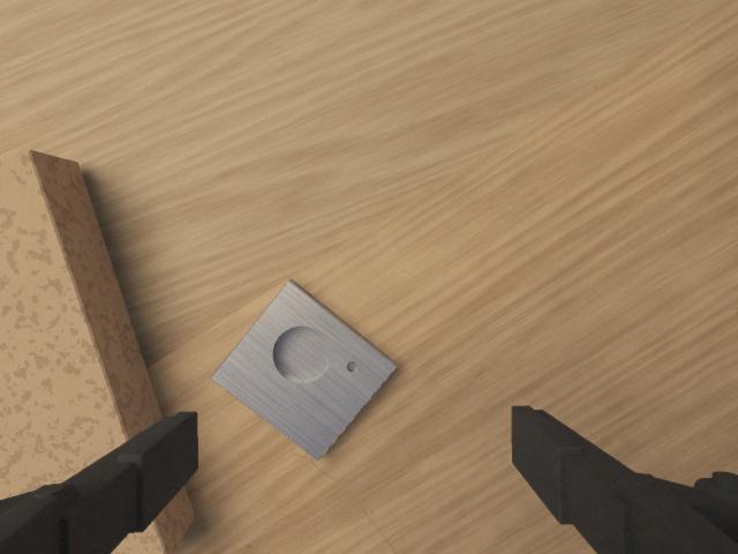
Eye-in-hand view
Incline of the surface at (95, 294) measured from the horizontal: 90 deg
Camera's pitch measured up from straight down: 5 deg
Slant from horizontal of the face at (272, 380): 0 deg
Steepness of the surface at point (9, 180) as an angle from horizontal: 0 deg
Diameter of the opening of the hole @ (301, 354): 3 centimeters
